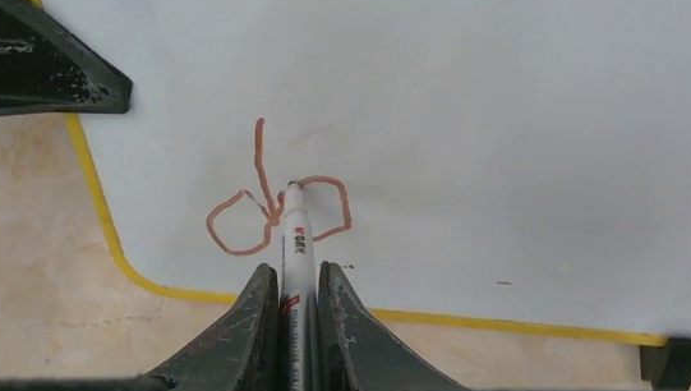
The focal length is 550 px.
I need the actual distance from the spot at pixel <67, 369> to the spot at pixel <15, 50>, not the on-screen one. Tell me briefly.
Straight line: 16.8cm.

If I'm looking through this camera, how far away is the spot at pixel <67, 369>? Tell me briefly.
27.3cm or so.

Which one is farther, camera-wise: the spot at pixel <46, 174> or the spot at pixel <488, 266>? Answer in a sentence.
The spot at pixel <46, 174> is further away.

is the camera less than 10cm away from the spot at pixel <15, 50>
no

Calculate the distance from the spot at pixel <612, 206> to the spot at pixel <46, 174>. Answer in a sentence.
I get 29.0cm.

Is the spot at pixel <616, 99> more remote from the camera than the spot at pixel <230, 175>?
no

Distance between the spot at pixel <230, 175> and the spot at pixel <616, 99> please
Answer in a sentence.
They're about 13.9cm apart.

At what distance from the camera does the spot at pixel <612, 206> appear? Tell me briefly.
Estimated at 20.5cm.

